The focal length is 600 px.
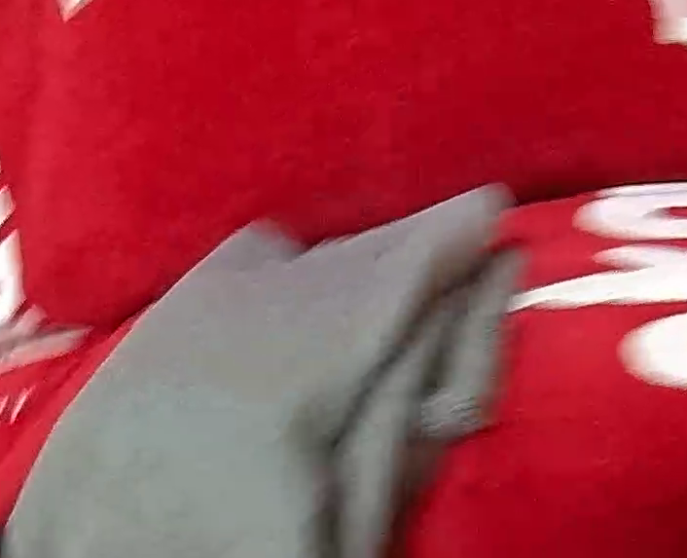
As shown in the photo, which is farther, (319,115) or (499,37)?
(319,115)

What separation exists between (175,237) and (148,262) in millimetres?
53

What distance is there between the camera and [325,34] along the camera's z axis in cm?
37.4

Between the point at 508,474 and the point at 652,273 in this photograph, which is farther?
the point at 652,273

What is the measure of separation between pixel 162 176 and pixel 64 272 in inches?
7.89

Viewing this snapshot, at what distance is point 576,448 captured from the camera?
192 millimetres

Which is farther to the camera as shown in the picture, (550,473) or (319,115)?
(319,115)

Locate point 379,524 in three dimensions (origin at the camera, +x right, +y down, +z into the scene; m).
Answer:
(0.011, 0.080, 0.185)

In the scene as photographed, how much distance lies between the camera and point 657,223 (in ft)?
1.020

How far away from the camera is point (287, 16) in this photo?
14.94 inches

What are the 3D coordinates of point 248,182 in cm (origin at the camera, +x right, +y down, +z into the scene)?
(-7.2, -7.5, 45.1)

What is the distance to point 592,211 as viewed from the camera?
34.9 cm

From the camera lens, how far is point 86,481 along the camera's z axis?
0.240 meters

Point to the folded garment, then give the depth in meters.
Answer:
(249, 407), 0.225 meters

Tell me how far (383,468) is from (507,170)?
24.6 centimetres

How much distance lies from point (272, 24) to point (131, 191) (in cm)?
19.7

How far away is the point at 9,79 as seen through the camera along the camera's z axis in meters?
0.571

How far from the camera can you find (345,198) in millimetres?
435
